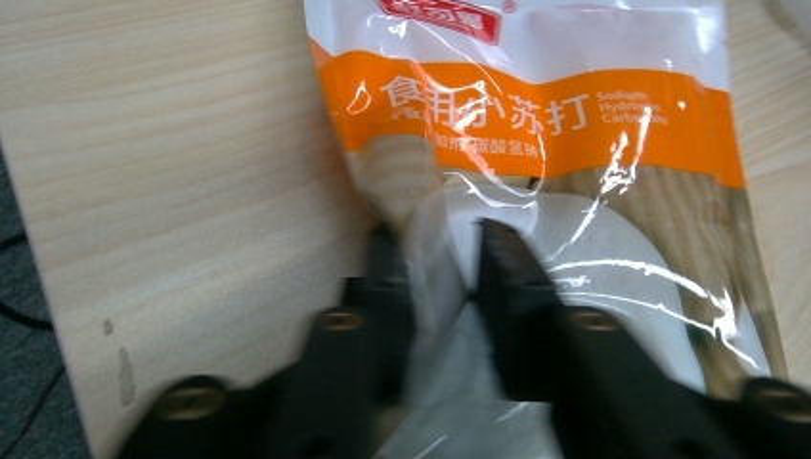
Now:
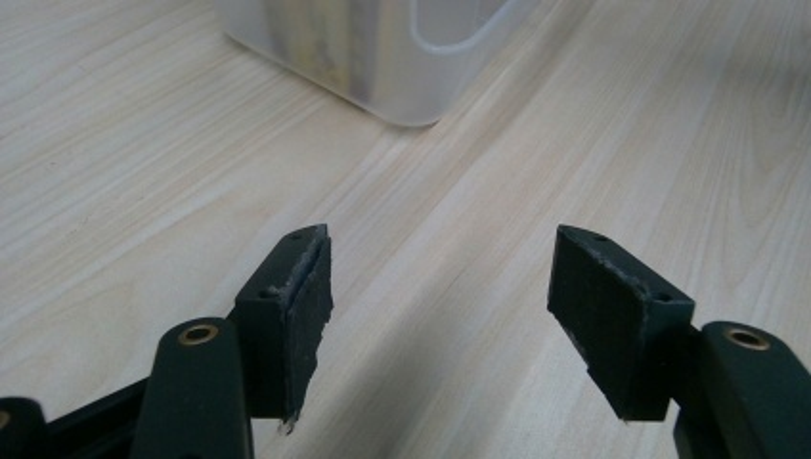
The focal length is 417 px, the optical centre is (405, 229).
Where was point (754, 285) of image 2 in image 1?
out of view
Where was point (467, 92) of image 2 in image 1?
out of view
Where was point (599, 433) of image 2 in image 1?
out of view
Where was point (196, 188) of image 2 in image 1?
[778, 144]
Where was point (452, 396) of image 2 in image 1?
out of view
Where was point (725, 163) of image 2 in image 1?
out of view
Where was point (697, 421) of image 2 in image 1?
on the gripper
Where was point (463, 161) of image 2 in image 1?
out of view
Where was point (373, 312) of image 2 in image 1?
out of view
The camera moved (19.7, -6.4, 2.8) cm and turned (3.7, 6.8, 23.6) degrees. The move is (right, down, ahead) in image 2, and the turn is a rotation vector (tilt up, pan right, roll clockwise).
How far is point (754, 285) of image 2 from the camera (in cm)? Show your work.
Match in image 1: out of view, so can't triangulate
Estimated depth ≈ 17.6 cm
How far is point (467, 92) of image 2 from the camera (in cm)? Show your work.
Match in image 1: out of view, so can't triangulate
Estimated depth ≈ 21.6 cm
